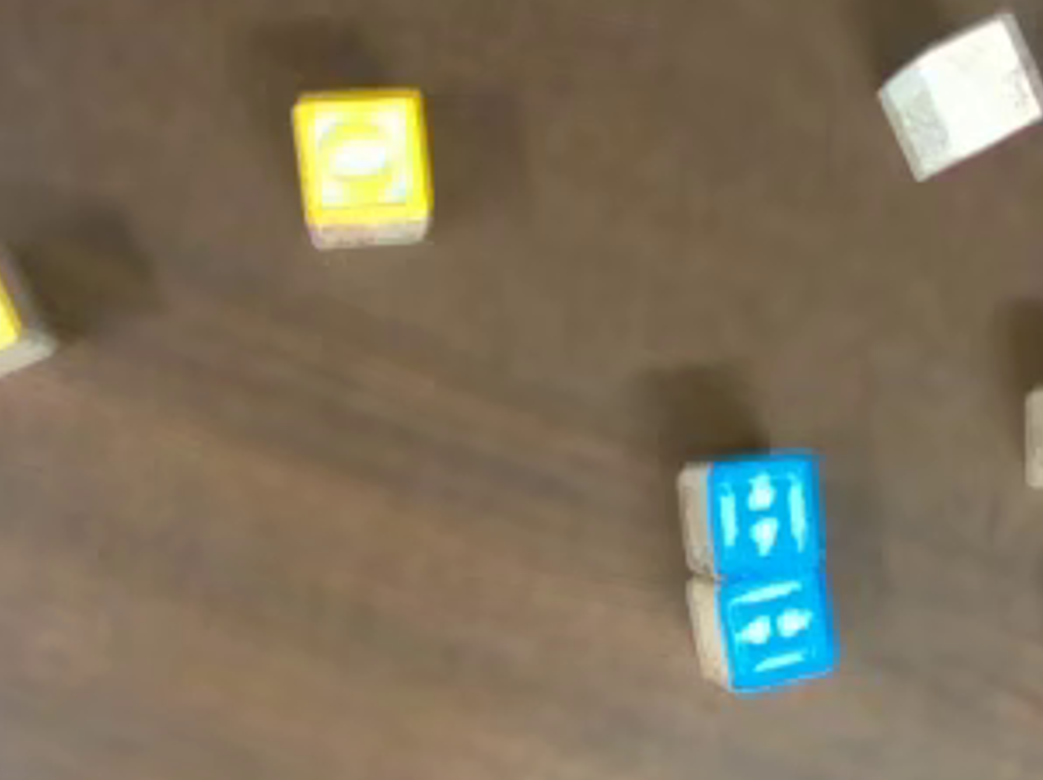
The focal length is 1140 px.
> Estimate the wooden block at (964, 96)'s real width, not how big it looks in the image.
Something like 4.1 cm.
